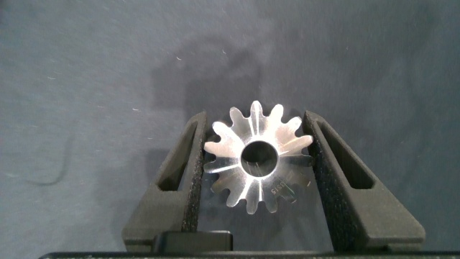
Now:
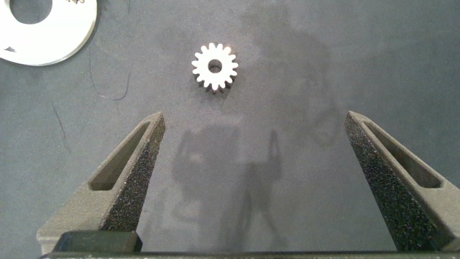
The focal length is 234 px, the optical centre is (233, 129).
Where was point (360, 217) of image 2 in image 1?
out of view
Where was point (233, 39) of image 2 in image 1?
[288, 92]
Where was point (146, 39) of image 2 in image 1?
[107, 69]
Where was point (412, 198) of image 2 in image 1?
on the gripper
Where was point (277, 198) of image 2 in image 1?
out of view
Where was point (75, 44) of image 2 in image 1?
out of view
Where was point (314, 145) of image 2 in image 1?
out of view
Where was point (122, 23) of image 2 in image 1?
[54, 26]
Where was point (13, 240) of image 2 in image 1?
out of view
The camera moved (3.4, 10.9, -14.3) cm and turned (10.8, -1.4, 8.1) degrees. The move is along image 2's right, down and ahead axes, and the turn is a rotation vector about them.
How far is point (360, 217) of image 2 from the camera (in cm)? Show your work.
Match in image 1: out of view, so can't triangulate
Estimated depth ≈ 29.8 cm
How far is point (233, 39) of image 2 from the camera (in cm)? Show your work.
Match in image 1: (288, 92)
Lens distortion: small
Without the rotation = (288, 92) rotated by (-10.8, 1.4, -8.1) degrees = (291, 128)
Shift in y = 128 - 39 = 89 px
Pixels from centre = 128 - 129 = -1 px
Depth = (focal length · move down - pixels from centre · move ahead) / shift = (234 · 10.9 - (-1) · (-14.3)) / 89 = (2550.6 - 14.3) / 89 = 2536.3 / 89 = 28.5 cm
